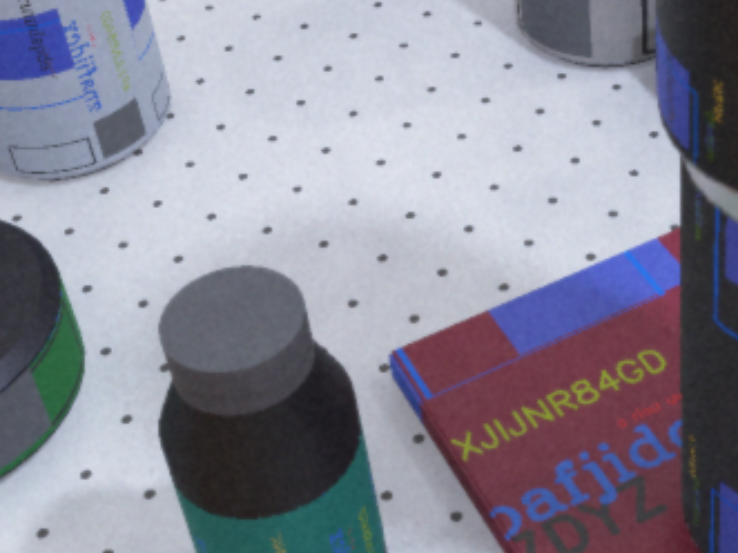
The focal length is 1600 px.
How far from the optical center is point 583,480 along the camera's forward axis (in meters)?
0.399

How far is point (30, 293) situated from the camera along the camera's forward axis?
0.437 m

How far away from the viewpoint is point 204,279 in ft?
1.123

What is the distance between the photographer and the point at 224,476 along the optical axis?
1.111 ft

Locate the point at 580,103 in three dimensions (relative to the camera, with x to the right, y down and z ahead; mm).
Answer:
(69, -57, 519)

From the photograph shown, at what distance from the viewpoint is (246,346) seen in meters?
0.327

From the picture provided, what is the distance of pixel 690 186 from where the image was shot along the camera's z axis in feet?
0.989

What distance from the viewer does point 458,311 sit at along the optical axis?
0.460 metres

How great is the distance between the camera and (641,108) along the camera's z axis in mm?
513

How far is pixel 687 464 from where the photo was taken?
362mm
